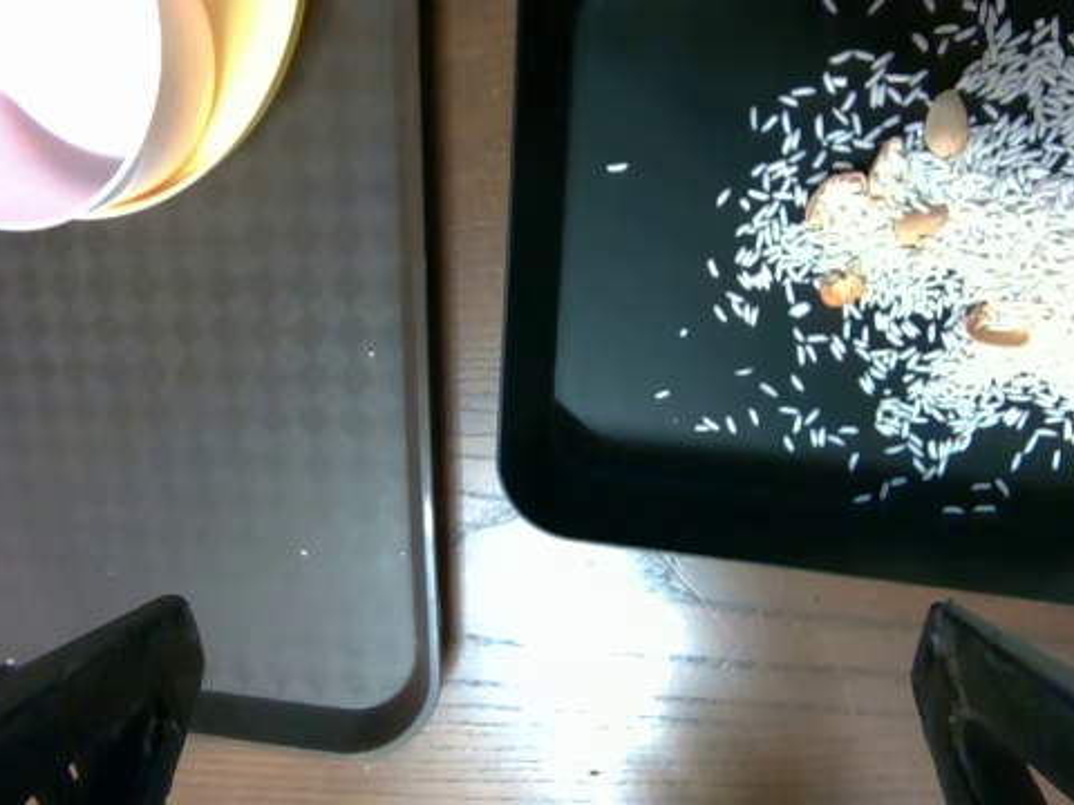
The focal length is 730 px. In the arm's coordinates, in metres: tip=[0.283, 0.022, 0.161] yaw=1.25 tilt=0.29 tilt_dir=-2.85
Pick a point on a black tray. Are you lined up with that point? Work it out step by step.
Black tray: at (647, 70)
Spot straight below the gripper: (630, 406)
Error right in the picture ≈ 0.003 m
Error up in the picture ≈ 0.112 m
Picture right, in the arm's axes = (cos(yaw), sin(yaw)) = (cos(1.25), sin(1.25)) = (0.315, 0.949)
Picture up, in the arm's axes = (-sin(yaw), cos(yaw)) = (-0.949, 0.315)
Move = error right × picture right + error up × picture up = 0.003 × (0.315, 0.949) + 0.112 × (-0.949, 0.315) = (-0.105, 0.038) m
Goal = tip + move = (0.283, 0.022) + (-0.105, 0.038) = (0.178, 0.060) m
Distance to move = √((-0.105)² + 0.038²) = 0.112 m
Lined up (within 0.02 m)? 0.112 ≥ 0.02, so no
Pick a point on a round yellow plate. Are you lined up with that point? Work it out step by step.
Round yellow plate: at (249, 34)
Spot straight below the gripper: (630, 406)
Error right in the picture ≈ -0.125 m
Error up in the picture ≈ 0.123 m
Picture right, in the arm's axes = (cos(yaw), sin(yaw)) = (cos(1.25), sin(1.25)) = (0.315, 0.949)
Picture up, in the arm's axes = (-sin(yaw), cos(yaw)) = (-0.949, 0.315)
Move = error right × picture right + error up × picture up = -0.125 × (0.315, 0.949) + 0.123 × (-0.949, 0.315) = (-0.156, -0.080) m
Goal = tip + move = (0.283, 0.022) + (-0.156, -0.080) = (0.127, -0.058) m
Distance to move = √((-0.156)² + (-0.080)²) = 0.175 m
Lined up (within 0.02 m)? 0.175 ≥ 0.02, so no
